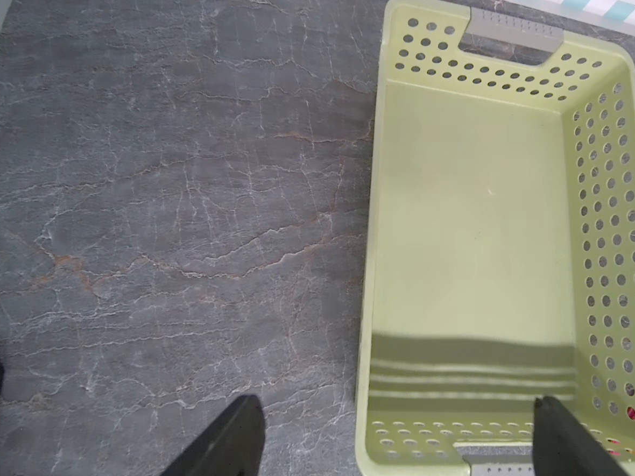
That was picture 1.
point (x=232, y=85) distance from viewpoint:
32.3 centimetres
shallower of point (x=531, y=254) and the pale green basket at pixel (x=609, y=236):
the pale green basket at pixel (x=609, y=236)
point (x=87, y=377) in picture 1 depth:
28.5 centimetres
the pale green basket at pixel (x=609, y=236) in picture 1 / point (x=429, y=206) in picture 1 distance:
15.0 centimetres
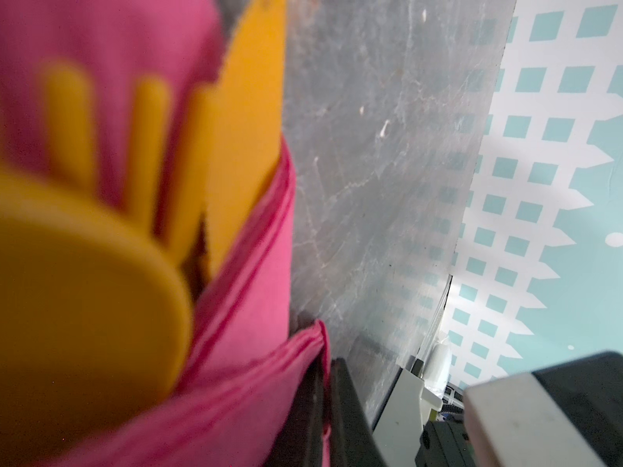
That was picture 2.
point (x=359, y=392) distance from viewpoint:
16.4 centimetres
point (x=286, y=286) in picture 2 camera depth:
6.7 centimetres
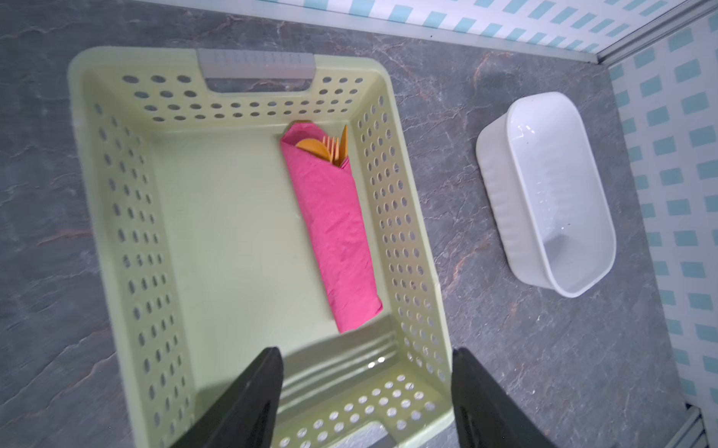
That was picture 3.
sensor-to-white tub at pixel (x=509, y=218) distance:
33.3 centimetres
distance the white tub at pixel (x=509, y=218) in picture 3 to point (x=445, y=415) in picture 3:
23.3 centimetres
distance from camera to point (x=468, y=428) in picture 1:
24.7 centimetres
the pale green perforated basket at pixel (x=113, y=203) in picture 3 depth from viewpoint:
15.2 centimetres
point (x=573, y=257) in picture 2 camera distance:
39.5 centimetres
